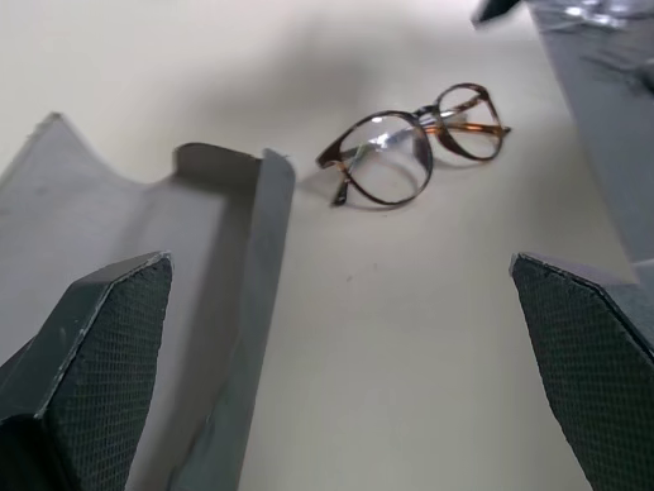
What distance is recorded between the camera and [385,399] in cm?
18.1

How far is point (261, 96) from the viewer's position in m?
0.299

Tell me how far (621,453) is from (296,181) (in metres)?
0.199

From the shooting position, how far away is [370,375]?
18.7 cm

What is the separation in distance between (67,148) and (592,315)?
9.89 inches

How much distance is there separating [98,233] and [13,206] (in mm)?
44

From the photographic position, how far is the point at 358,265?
0.222 meters

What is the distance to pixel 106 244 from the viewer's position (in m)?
0.211

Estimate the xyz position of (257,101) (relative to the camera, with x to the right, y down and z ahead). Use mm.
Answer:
(-42, -86, 295)

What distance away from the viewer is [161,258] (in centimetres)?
9.9

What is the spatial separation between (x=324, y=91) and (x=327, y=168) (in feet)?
0.243

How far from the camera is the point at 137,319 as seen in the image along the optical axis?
8.2cm

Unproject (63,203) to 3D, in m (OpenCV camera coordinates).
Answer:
(-0.122, -0.020, 0.224)

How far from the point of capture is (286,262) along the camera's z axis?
0.714 ft

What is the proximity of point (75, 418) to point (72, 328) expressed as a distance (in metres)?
0.012

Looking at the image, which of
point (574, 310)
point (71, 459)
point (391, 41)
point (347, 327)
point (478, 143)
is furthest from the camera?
point (391, 41)

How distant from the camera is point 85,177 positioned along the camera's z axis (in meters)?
0.237

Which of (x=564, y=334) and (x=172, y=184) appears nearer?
(x=564, y=334)

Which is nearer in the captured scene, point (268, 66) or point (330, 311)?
point (330, 311)

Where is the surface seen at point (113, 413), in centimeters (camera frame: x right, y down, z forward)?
(-3.1, 2.4, 7.0)

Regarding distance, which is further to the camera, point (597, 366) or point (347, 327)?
point (347, 327)

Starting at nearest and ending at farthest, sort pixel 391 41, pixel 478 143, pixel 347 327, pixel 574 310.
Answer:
pixel 574 310, pixel 347 327, pixel 478 143, pixel 391 41

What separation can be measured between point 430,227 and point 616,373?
173 millimetres
